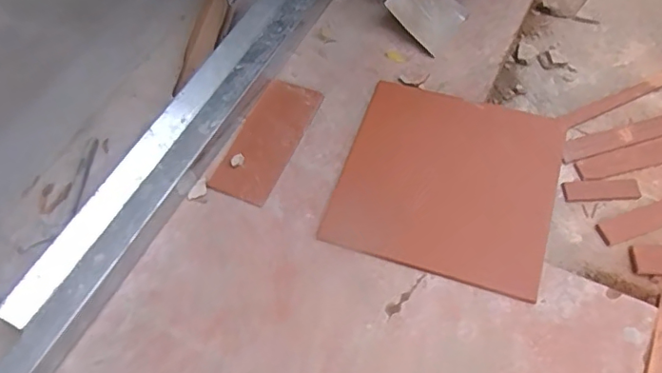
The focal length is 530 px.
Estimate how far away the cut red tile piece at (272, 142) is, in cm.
139.7
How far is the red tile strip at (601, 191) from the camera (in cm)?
131.8
